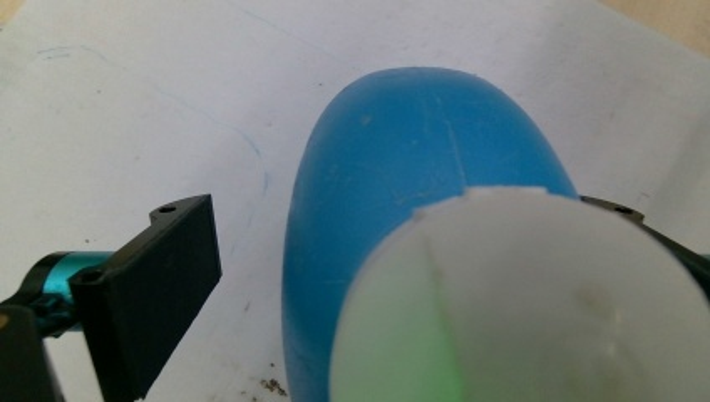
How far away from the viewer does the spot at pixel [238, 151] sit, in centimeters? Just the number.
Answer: 22.5
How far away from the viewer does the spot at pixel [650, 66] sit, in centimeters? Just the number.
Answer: 23.3
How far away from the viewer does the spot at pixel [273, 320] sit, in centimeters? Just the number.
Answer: 21.3
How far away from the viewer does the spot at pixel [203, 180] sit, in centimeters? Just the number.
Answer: 22.3
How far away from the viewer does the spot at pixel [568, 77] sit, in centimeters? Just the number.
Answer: 23.2
